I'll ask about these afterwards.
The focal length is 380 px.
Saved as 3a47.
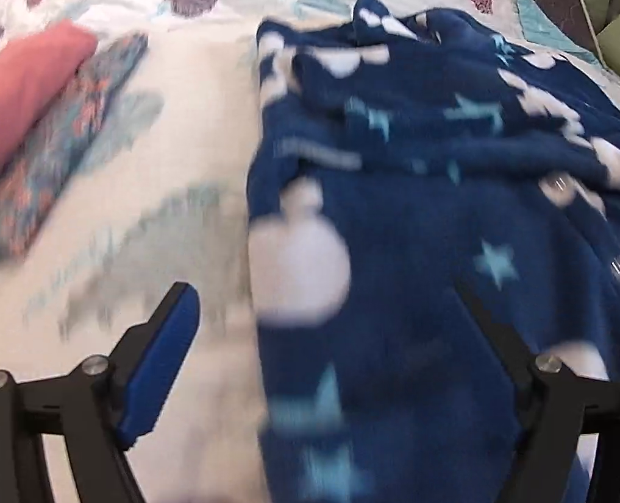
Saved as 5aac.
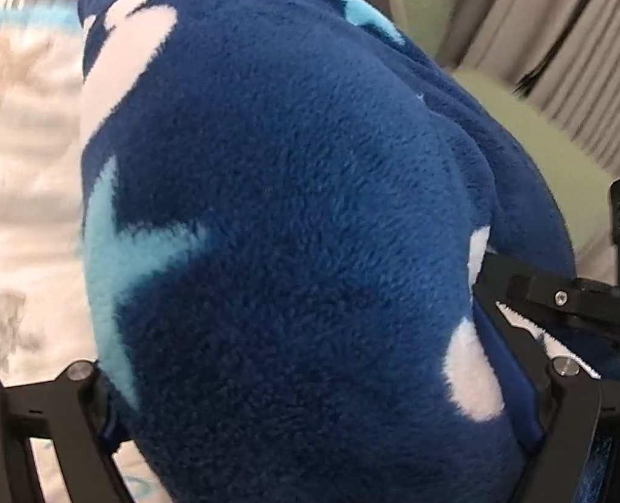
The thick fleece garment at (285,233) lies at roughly 0.069 metres from the camera.
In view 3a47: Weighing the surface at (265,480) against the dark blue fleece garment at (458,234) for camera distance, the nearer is the surface at (265,480).
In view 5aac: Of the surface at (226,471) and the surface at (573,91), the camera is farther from the surface at (573,91).
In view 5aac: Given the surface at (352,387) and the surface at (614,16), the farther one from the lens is the surface at (614,16).
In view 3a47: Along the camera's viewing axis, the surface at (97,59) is 0.355 metres out.
